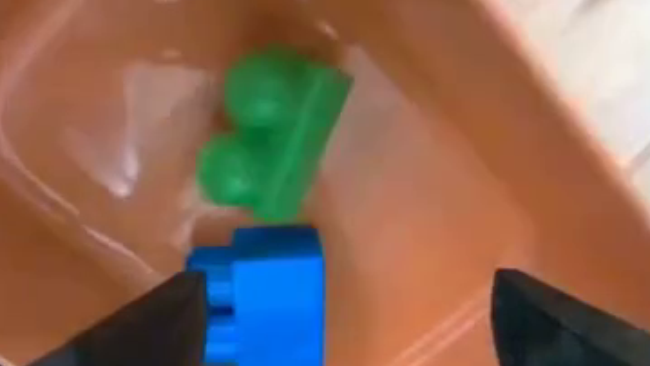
<question>gripper pushed 6 centimetres where it points... still short of the blue two-stud block located at column 267, row 270? Write 1 for yes and 0 for no.</question>
<answer>1</answer>
<question>gripper pushed 20 centimetres where it points... still short of the green block located at column 286, row 93? Write 1 for yes and 0 for no.</question>
<answer>0</answer>
<question>How far must the end effector travel sideways and vertically to aim directly at the green block located at column 286, row 93?</question>
<answer>1.6 centimetres to the left, 1.6 centimetres up.</answer>
<question>Right or left: which way to slide the gripper toward the blue two-stud block located at column 267, row 270?</question>
<answer>Left.</answer>
